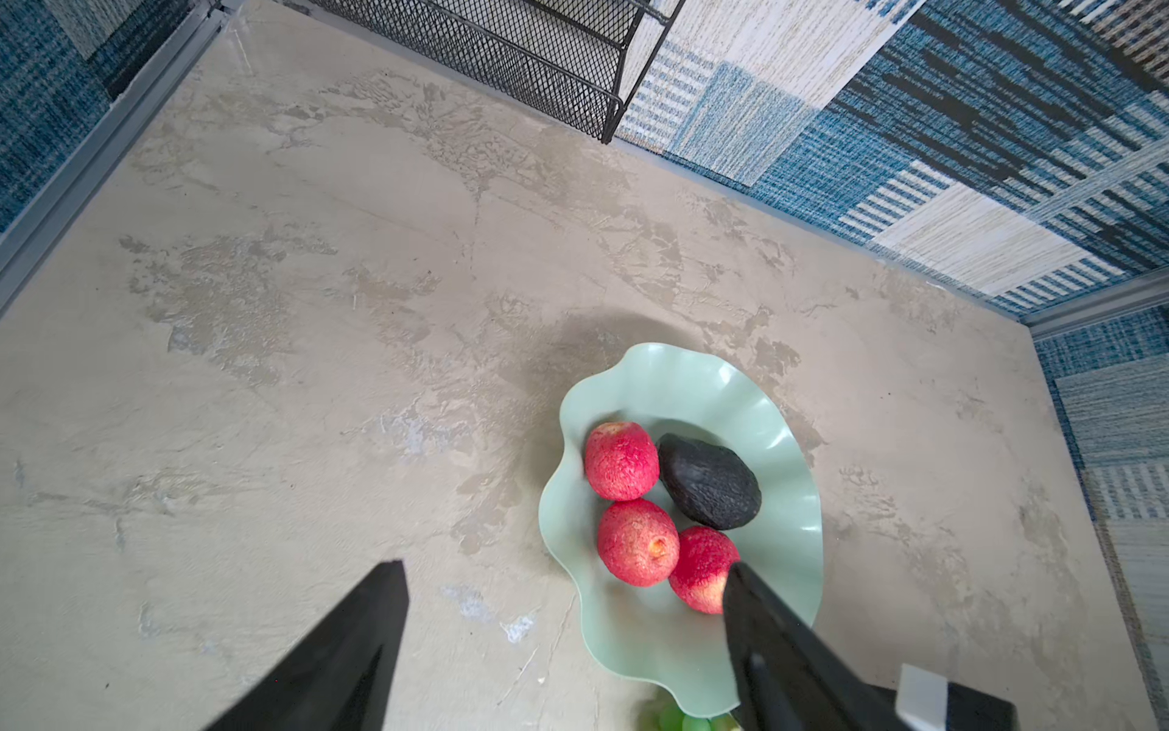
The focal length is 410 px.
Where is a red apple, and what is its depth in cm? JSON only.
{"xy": [635, 534], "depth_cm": 28.3}
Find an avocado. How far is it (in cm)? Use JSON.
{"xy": [712, 485], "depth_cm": 31.2}
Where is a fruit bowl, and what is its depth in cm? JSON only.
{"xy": [671, 389], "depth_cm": 34.7}
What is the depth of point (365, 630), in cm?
7.9
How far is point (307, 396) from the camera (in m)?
0.295
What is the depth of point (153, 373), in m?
0.271
